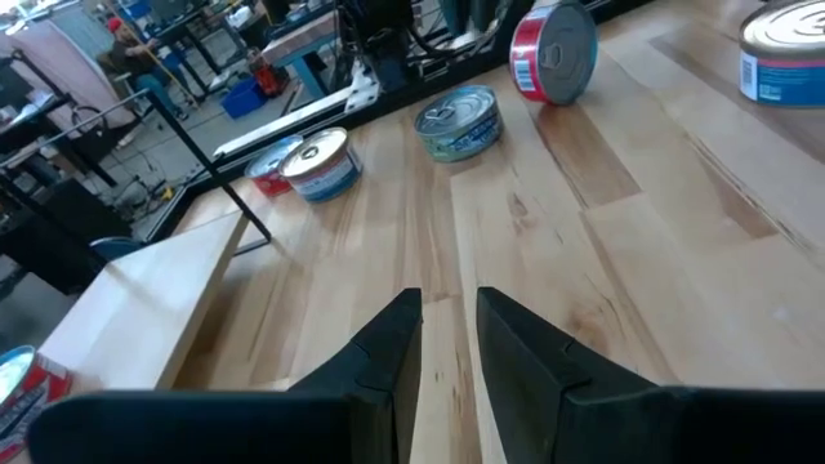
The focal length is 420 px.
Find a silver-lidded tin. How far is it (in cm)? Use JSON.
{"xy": [780, 32], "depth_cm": 26.9}
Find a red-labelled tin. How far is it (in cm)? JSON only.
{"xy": [554, 45], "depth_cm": 36.2}
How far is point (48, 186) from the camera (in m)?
3.09
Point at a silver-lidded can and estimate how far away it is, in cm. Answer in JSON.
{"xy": [459, 124], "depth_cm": 38.9}
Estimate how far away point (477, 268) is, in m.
0.29
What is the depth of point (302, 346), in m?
0.31
